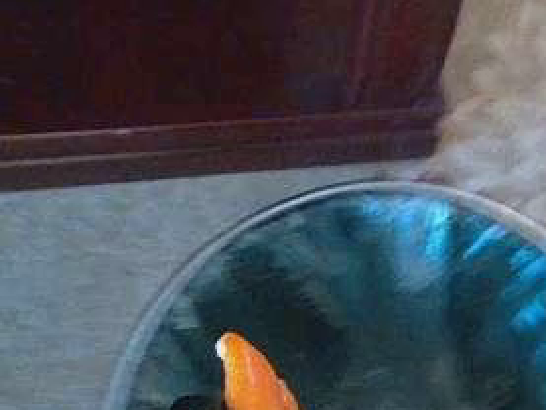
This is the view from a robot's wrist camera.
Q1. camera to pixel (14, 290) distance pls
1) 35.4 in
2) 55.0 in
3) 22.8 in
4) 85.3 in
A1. 3) 22.8 in

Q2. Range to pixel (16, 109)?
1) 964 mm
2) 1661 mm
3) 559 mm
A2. 3) 559 mm

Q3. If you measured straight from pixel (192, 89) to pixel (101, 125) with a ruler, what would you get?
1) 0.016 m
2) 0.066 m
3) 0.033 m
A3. 2) 0.066 m

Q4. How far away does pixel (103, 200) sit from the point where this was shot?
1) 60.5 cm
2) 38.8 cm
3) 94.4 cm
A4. 1) 60.5 cm

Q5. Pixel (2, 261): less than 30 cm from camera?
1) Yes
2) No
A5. 2) No

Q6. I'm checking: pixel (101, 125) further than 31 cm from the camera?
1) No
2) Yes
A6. 2) Yes

